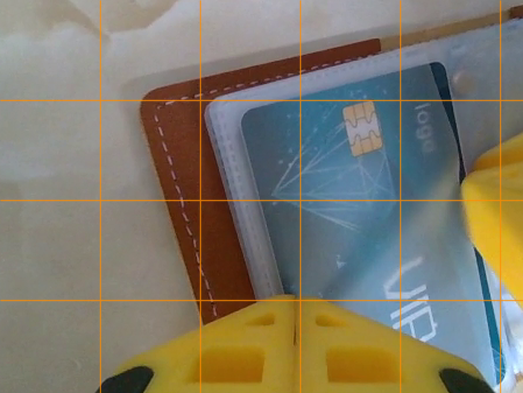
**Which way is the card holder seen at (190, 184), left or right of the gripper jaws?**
left

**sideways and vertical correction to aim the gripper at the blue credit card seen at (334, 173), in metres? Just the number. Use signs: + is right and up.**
+0.008, +0.025

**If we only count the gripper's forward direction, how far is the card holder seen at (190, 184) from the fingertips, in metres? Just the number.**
0.015

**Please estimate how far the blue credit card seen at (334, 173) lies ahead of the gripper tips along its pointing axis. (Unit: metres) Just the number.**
0.018

